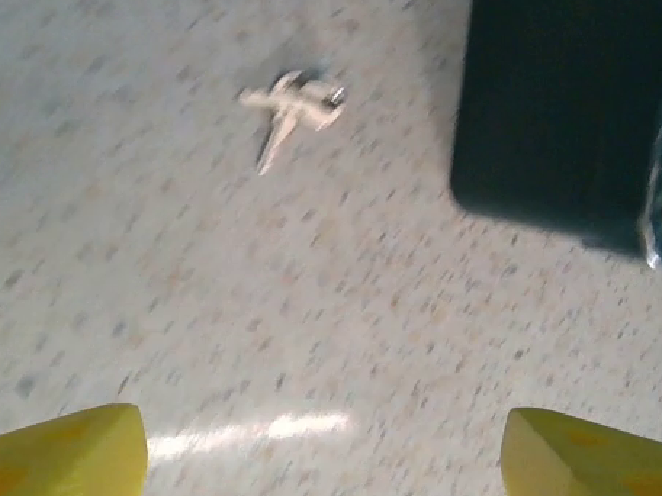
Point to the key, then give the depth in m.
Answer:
(291, 112), 0.165 m

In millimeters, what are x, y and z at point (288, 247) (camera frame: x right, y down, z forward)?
(-13, 0, 174)

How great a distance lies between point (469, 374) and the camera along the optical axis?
0.220 m

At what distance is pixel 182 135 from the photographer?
15.2 centimetres

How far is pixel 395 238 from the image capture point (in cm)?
19.2

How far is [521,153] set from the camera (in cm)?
16.9

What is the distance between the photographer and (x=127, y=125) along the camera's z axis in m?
0.145

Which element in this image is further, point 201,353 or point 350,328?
point 350,328

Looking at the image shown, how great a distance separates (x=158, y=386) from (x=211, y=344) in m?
0.019

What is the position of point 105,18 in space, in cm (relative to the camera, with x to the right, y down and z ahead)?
(-5.7, -5.8, 13.8)

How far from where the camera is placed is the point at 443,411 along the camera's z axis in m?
0.218

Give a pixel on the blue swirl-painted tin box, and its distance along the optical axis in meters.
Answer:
[590, 54], 0.147 meters

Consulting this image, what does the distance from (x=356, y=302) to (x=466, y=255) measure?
0.156ft

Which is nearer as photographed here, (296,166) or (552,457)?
(552,457)

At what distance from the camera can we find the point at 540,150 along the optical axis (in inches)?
6.38

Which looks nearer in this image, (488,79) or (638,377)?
(488,79)

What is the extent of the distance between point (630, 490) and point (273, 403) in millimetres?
129

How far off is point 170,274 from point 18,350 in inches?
1.69

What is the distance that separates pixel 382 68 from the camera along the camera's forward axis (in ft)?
0.580
